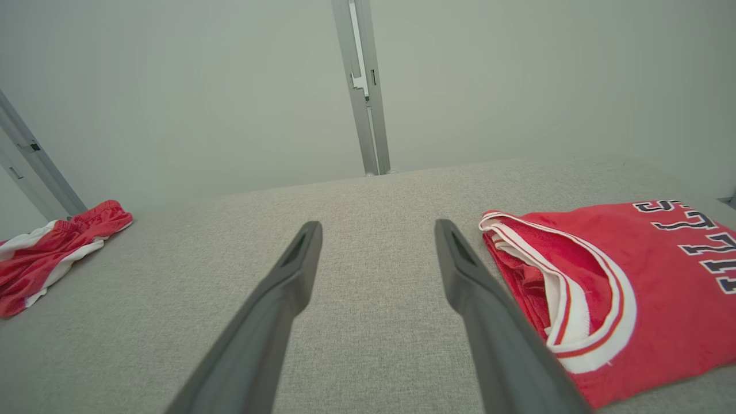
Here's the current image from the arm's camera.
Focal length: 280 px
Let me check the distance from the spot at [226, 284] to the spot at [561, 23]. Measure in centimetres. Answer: 78.6 centimetres
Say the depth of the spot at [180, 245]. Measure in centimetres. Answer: 39.2 centimetres
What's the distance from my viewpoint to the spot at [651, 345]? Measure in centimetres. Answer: 17.3 centimetres
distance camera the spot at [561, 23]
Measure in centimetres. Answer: 58.4 centimetres
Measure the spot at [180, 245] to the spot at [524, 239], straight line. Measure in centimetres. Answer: 42.5 centimetres
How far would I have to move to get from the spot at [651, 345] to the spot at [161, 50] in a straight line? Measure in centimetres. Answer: 96.9 centimetres
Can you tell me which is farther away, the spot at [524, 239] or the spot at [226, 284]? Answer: the spot at [226, 284]
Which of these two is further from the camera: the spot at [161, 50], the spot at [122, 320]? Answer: the spot at [161, 50]
